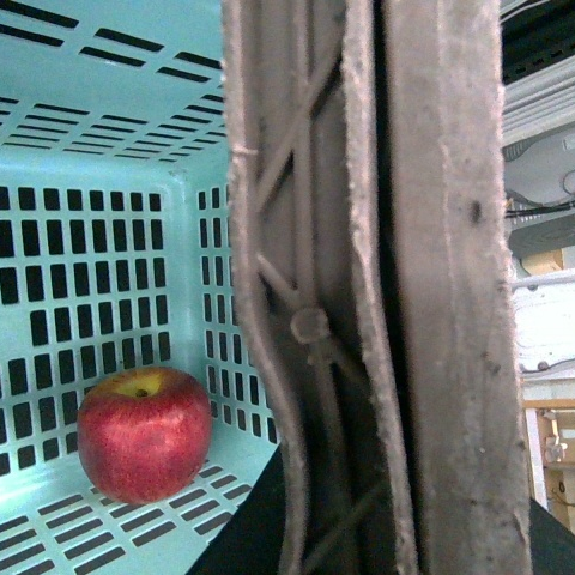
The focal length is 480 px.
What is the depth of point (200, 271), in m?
0.342
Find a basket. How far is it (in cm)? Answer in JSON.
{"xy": [60, 240], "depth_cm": 29.4}
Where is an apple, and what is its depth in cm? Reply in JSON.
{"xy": [144, 431], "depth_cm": 26.3}
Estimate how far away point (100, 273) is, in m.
0.312
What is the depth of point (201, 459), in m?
0.301
